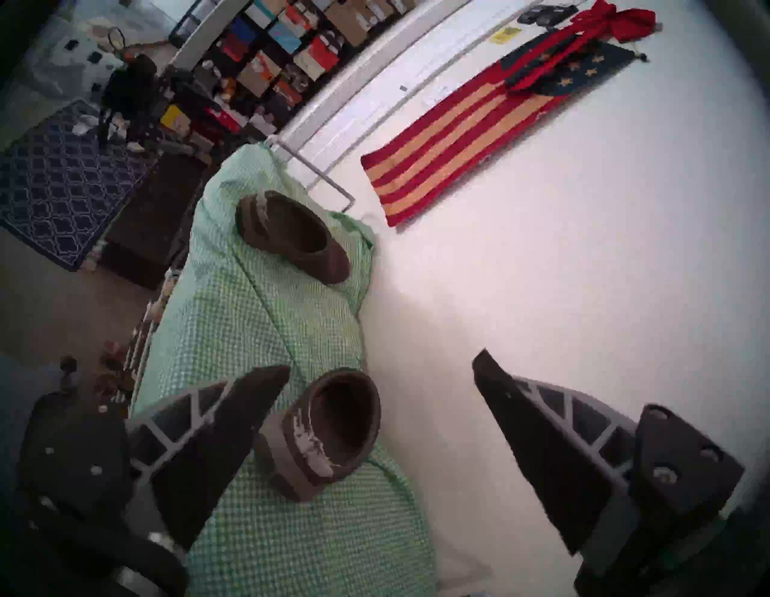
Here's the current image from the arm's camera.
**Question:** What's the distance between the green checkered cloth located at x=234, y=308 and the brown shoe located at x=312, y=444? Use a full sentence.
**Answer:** A string stretched from the green checkered cloth located at x=234, y=308 to the brown shoe located at x=312, y=444 would measure 0.208 metres.

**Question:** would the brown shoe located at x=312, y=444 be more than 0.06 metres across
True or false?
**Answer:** true

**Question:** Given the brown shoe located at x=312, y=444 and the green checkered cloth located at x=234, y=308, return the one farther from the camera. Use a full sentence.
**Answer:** Of the brown shoe located at x=312, y=444 and the green checkered cloth located at x=234, y=308, the one with the larger depth is the green checkered cloth.

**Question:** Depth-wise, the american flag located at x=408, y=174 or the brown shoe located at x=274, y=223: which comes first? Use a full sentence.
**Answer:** Between the american flag located at x=408, y=174 and the brown shoe located at x=274, y=223, the one closer to the camera is the brown shoe.

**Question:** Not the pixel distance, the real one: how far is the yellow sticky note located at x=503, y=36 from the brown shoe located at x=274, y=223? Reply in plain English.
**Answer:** Straight-line distance, the yellow sticky note located at x=503, y=36 to the brown shoe located at x=274, y=223: 1.017 metres.

